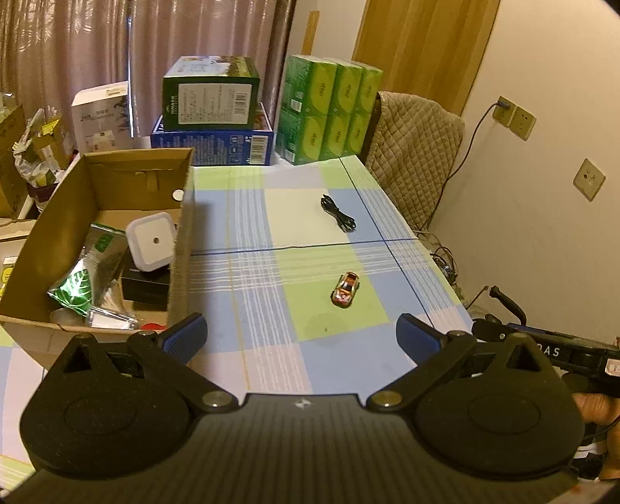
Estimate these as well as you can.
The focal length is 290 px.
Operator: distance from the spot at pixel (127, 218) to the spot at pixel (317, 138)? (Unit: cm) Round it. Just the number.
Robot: 47
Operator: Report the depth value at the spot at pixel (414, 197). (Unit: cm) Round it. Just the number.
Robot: 104
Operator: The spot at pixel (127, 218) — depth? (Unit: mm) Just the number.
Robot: 467
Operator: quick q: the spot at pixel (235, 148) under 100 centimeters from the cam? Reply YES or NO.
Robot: YES
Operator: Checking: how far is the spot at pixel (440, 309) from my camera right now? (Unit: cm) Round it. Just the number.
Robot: 46
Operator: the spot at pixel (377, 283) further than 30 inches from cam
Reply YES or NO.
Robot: NO
